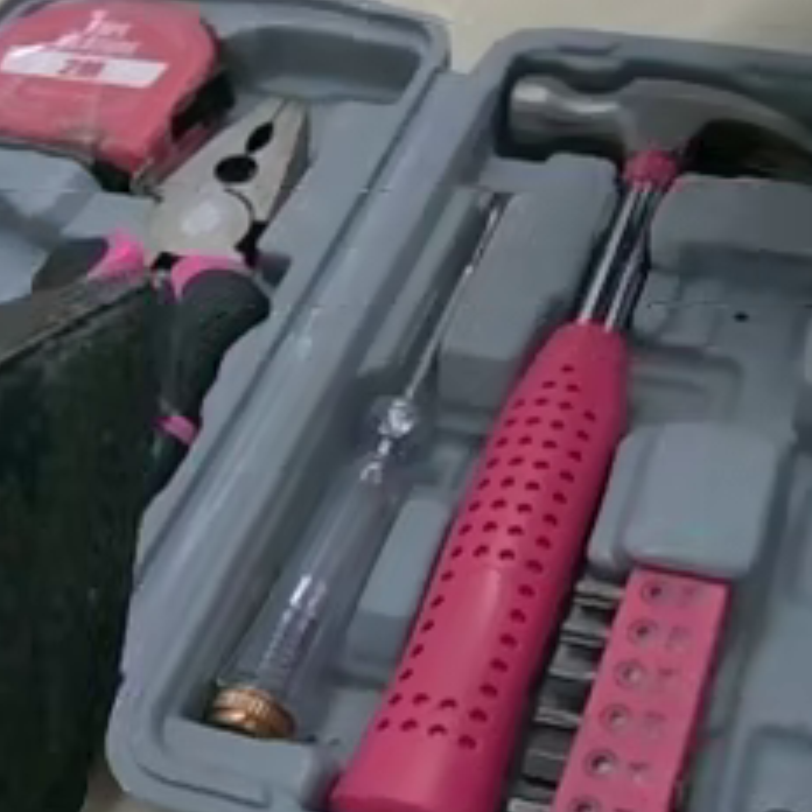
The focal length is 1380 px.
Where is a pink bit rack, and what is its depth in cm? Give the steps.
Position in the image: (635, 701)
Opposite edges: (588, 694), (696, 724)
Apparent size = sqrt((696 - 588)**2 + (724 - 694)**2) = 112 px
Physical size ~ 1.6 cm
Distance from the camera = focal length * physical size / apparent size = 1380 * 1.6 / 112 = 19.7 cm
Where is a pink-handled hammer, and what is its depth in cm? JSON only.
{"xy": [509, 586], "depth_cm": 21.3}
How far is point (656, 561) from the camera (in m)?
0.22
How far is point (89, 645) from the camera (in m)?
0.08
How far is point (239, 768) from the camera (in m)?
0.20
